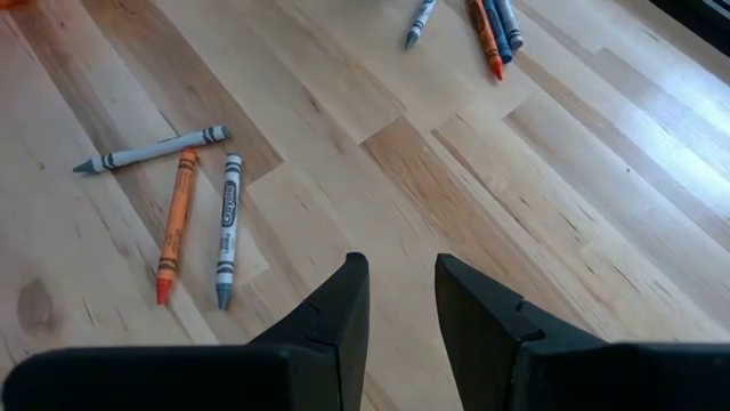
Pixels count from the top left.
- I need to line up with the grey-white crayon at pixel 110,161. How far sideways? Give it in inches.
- Left: 6.7 inches.
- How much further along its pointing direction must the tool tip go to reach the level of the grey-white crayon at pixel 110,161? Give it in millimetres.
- 120 millimetres.
